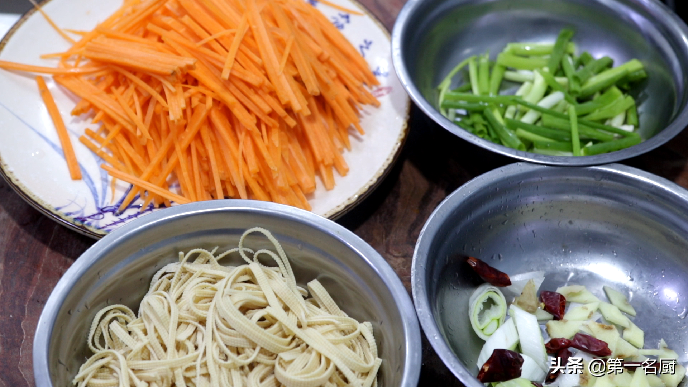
what is distance between the stainless steel bowl located at x=223, y=230 and the shredded carrot located at x=59, y=129
Round it. Tell me briefly.
That's roughly 6 inches.

The shredded carrot located at x=59, y=129 closer than the stainless steel bowl located at x=223, y=230?
no

Can you tell how far the green onion white part located at x=486, y=310 is from the camera? Round it. Tell me briefly.
19 inches from the camera.

What's the z-distance of the dried red chili pepper located at x=489, y=272 from the camera? Round it. Tell me briefly.
Looks like 19 inches.

